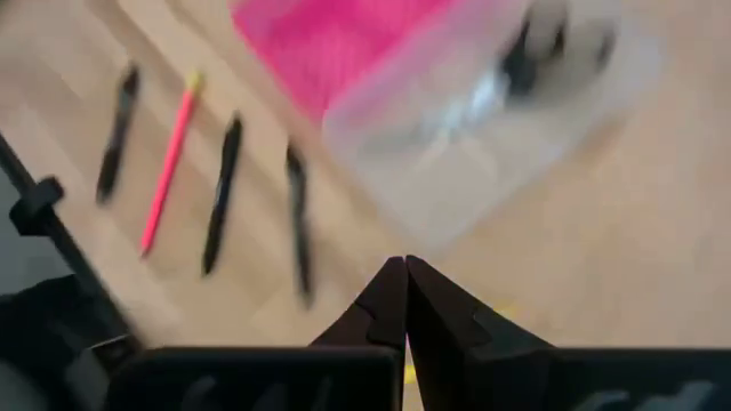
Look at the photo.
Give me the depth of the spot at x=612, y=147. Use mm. About 265 millimeters.
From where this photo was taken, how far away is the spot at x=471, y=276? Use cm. About 27.9 centimeters.
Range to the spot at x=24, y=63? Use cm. About 39.1 centimeters.
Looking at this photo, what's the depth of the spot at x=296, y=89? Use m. About 0.316 meters.
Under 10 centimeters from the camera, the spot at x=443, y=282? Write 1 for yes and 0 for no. 1
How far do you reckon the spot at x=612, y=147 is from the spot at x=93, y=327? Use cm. About 45.4 centimeters.
